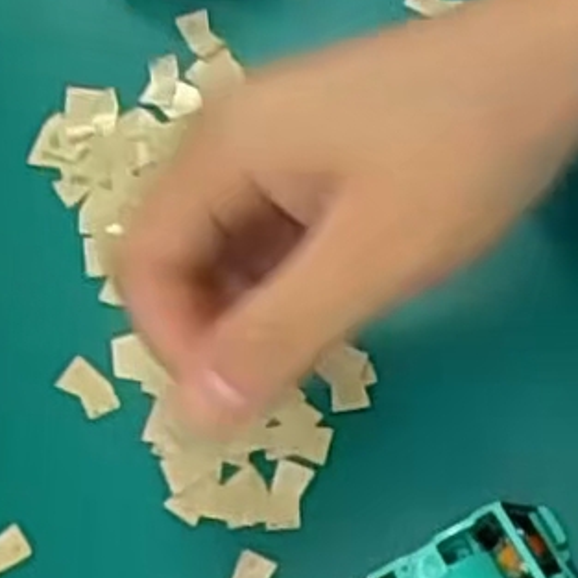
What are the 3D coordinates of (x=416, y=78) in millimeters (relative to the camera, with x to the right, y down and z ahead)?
(28, -47, 284)

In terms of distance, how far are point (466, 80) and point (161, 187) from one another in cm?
7.3

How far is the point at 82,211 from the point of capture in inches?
16.98

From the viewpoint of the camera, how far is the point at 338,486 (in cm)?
39.4

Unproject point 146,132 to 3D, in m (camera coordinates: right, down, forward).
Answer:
(-0.048, -0.053, 0.443)

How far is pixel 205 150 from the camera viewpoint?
29.0 centimetres

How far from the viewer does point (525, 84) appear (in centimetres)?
28.6

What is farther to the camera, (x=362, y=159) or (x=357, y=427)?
(x=357, y=427)

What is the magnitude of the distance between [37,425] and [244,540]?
0.076 metres

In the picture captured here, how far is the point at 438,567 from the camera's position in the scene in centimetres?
33.9

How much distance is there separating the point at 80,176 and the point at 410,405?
0.444 feet

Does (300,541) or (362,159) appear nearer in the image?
(362,159)

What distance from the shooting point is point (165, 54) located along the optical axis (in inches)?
17.88

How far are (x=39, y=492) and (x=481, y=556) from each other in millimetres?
137

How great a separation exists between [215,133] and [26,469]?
0.158m

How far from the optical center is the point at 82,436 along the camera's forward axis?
406mm

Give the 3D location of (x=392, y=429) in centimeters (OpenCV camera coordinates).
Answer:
(3.2, 4.3, 39.9)

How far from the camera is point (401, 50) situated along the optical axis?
0.944 feet

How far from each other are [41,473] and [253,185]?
0.152 metres

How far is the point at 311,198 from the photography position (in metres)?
0.289
